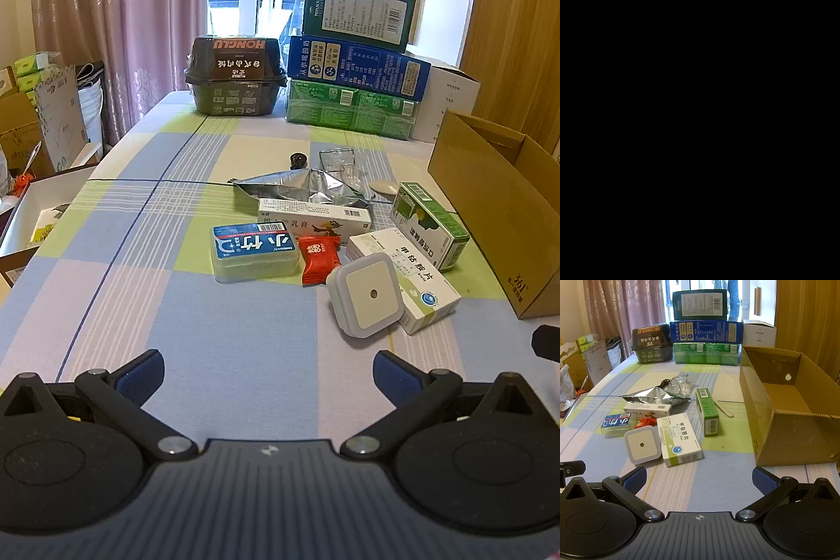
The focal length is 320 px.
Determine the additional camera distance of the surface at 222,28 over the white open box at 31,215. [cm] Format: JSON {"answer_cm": 67.3}
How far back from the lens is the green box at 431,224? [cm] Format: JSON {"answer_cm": 34.2}
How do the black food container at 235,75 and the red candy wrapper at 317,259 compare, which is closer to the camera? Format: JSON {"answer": "red candy wrapper"}
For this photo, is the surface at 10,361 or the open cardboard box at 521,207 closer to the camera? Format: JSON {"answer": "surface at 10,361"}
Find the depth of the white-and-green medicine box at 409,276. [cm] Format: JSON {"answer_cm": 30.6}
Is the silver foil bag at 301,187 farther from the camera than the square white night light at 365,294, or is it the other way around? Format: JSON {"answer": "silver foil bag"}
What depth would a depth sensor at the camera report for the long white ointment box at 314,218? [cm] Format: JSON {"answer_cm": 34.1}
